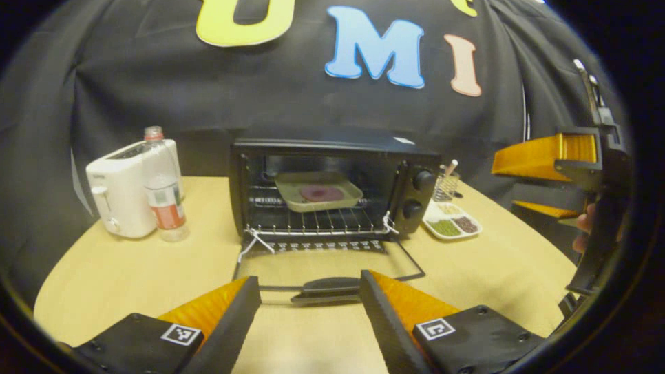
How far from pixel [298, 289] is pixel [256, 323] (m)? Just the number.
0.090

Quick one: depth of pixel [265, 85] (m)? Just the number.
0.573

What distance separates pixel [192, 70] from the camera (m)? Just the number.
0.475

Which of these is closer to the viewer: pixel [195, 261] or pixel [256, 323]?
pixel [256, 323]

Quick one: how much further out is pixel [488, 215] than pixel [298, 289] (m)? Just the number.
0.280

